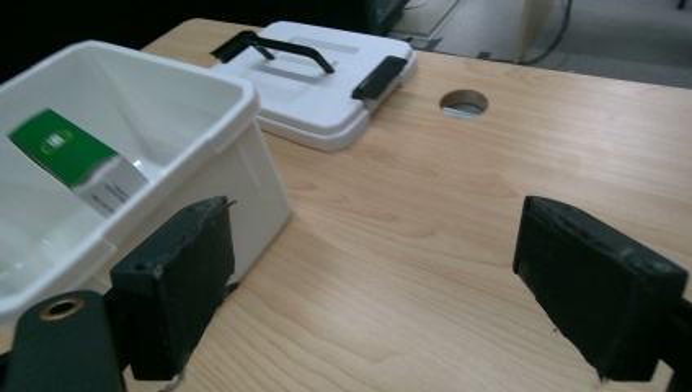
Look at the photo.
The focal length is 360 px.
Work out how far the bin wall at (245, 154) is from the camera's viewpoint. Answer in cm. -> 23.3 cm
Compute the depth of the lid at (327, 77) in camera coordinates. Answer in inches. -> 15.7 in
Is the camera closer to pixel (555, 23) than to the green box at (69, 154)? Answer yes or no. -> No
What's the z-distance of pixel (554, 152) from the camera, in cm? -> 31.1 cm
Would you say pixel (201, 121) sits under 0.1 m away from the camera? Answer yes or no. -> No
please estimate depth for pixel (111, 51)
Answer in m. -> 0.307 m
